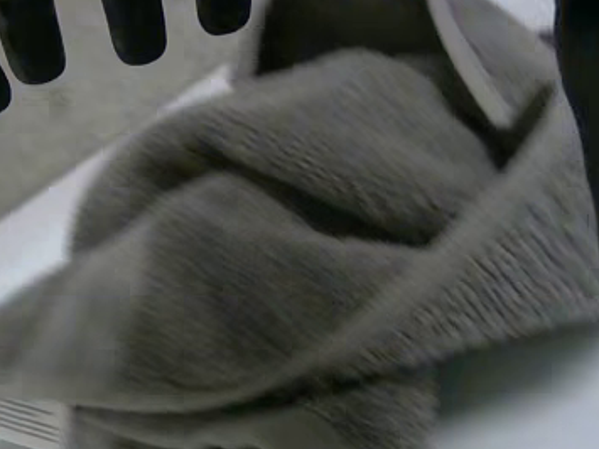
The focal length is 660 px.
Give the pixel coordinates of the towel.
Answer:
(324, 284)

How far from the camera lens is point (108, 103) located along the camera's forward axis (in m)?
0.734

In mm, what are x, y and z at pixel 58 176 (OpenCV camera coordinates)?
(-259, -52, 695)

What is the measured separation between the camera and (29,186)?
674 millimetres

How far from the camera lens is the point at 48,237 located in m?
0.566

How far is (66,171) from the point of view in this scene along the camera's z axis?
702 mm

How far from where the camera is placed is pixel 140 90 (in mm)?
763

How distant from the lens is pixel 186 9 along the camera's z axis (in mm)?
801

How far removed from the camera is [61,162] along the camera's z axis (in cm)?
69.8

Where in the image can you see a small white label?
(17, 417)

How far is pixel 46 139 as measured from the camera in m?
0.685
